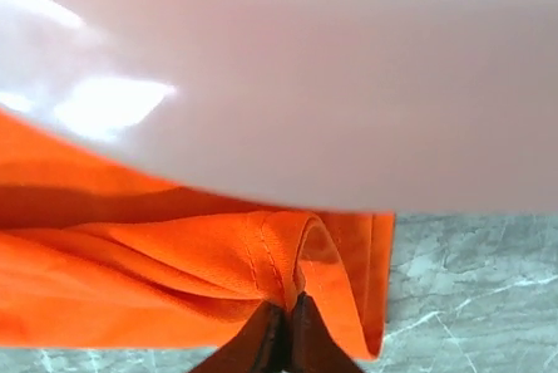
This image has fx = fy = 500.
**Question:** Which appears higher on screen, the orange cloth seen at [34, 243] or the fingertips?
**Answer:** The orange cloth seen at [34, 243]

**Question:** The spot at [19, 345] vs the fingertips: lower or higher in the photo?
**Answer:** Lower

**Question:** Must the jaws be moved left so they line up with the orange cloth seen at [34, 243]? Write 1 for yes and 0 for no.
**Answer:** 1

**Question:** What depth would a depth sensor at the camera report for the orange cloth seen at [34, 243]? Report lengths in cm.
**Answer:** Roughly 18.8 centimeters

